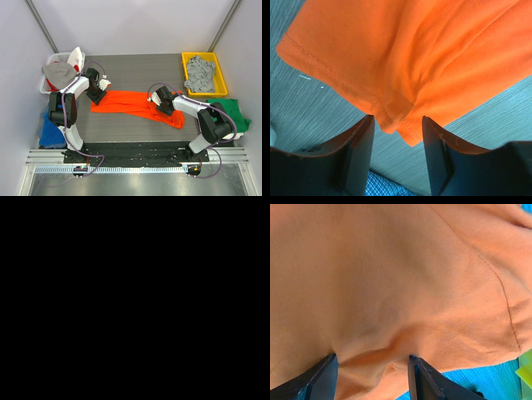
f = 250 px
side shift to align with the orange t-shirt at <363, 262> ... left: 4 millimeters
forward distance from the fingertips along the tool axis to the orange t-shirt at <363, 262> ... 19 millimeters
